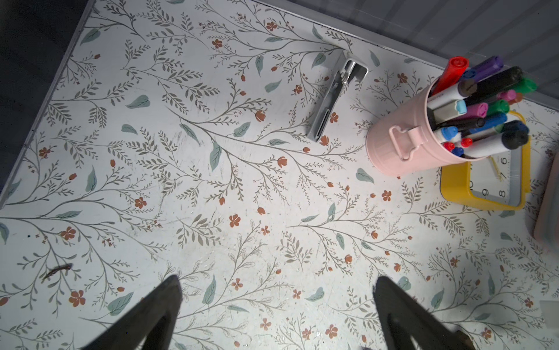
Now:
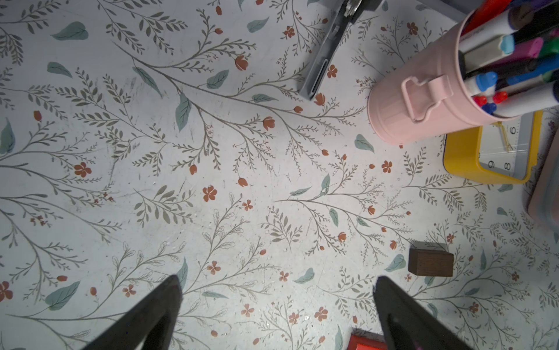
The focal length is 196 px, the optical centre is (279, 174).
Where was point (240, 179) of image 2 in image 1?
[259, 208]
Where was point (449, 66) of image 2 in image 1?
[422, 120]
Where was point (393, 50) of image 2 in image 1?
[386, 96]
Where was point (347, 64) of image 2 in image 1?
[346, 111]
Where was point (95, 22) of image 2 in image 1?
[155, 94]
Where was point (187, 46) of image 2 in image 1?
[219, 106]
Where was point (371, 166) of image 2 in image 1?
[372, 195]
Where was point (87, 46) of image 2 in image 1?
[149, 111]
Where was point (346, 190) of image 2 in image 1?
[350, 217]
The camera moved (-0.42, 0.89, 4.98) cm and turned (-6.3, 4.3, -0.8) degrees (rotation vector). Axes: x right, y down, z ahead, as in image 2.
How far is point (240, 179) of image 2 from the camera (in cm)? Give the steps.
Match in image 1: (259, 208)
Lens distortion: small
With the camera's turn undone = (259, 208) rotated by (6.3, -4.3, 0.8) degrees = (244, 186)
Disparity in y = 186 − 179 = 7 px, too small to triangulate
Estimated depth ≈ 23.1 cm
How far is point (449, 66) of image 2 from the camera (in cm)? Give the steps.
Match in image 1: (422, 120)
Lens distortion: small, but non-square pixels can throw off triangulation
Estimated depth ≈ 16.1 cm
